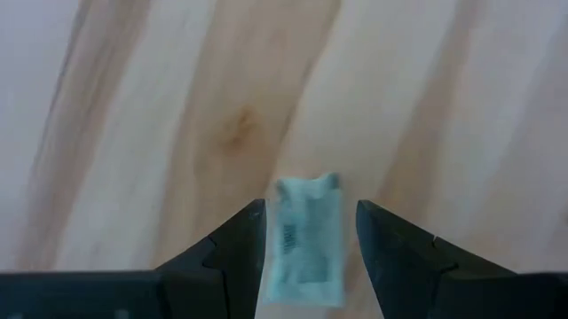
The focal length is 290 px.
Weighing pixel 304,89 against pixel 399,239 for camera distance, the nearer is pixel 399,239.
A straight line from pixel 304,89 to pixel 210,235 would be 6 cm long.
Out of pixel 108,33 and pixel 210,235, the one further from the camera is pixel 108,33.
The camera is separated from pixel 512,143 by 12 cm.
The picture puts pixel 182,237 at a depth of 11 cm.
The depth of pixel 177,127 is 11 cm.
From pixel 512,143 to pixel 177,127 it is 14 cm.
